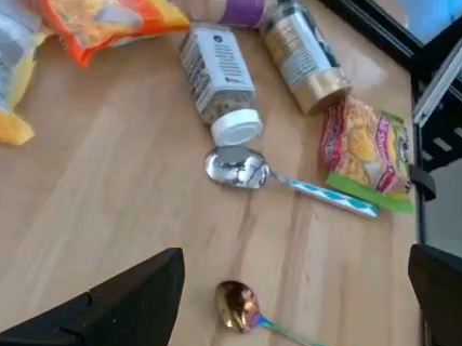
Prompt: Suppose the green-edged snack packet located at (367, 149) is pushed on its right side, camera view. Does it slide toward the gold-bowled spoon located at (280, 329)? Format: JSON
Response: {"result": "yes"}

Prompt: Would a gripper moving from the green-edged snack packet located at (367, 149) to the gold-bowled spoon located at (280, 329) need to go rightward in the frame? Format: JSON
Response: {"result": "no"}

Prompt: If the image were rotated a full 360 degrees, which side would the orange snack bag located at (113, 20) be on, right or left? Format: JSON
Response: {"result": "left"}

